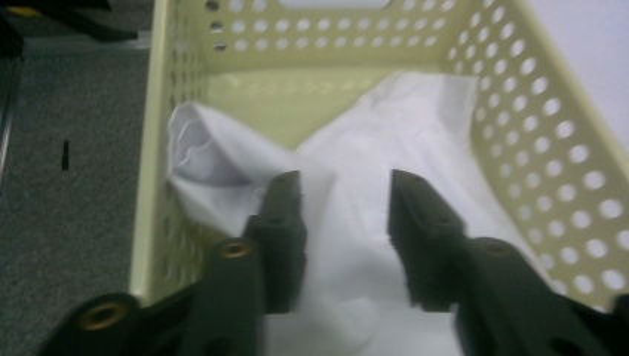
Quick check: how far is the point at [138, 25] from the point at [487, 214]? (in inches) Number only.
49.2
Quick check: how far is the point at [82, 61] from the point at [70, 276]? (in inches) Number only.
27.0
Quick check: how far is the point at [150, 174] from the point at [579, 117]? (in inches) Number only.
8.0
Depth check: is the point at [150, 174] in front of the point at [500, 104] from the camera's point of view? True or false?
true
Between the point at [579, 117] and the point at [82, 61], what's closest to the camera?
point at [579, 117]
